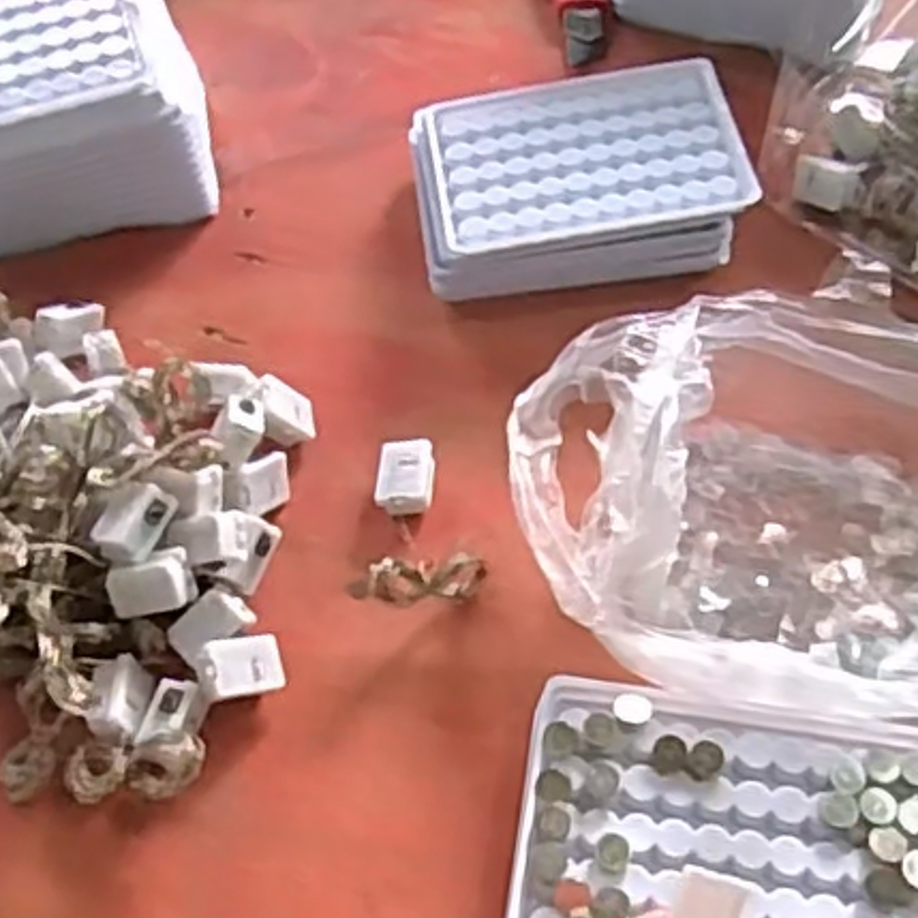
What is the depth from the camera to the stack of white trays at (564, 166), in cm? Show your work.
Edge pixels: (416, 204), (749, 158)
Actual size across the line of sight ≈ 14.8 cm
Size in the image = √((749 - 416)² + (204 - 158)²) = 336 px
Focal length ≈ 1190 px
Depth = focal length × actual size / size in the image = 1190 × 14.8 / 336 = 52.4 cm
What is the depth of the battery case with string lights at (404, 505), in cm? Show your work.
Edge pixels: (412, 439), (412, 605)
Actual size across the line of sight ≈ 6.1 cm
Size in the image = 605 - 439 = 166 px
Depth = focal length × actual size / size in the image = 1190 × 6.1 / 166 = 43.7 cm
